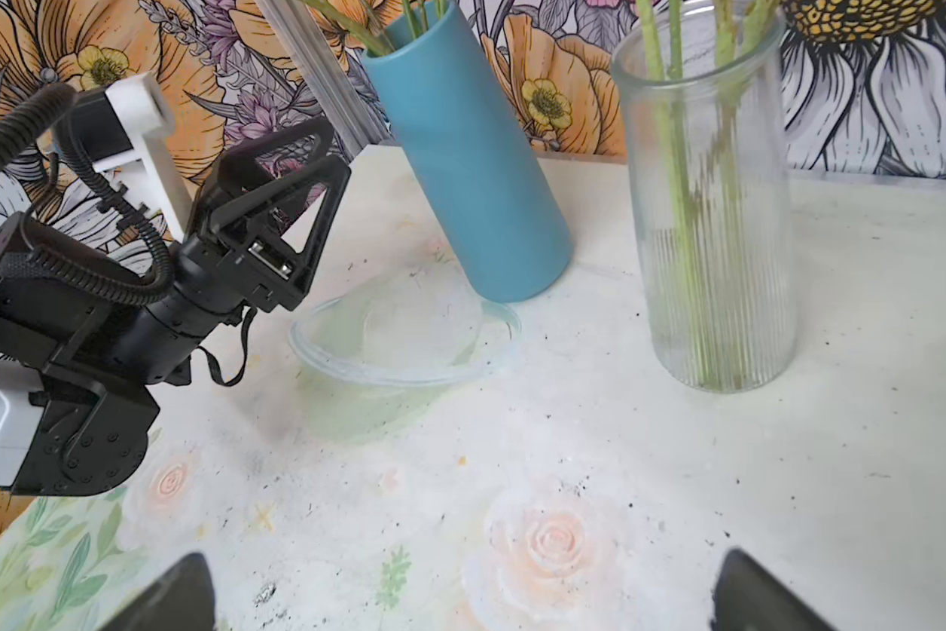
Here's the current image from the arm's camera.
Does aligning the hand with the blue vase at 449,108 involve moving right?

no

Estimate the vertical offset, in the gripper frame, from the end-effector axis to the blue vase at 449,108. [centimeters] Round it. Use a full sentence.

Measured in the wrist cam image, the blue vase at 449,108's vertical distance from the end effector's aim line is 4 cm up.

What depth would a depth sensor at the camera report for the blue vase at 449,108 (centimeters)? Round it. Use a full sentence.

The blue vase at 449,108 lies at roughly 34 cm from the camera.

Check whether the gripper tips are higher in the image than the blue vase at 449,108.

No.

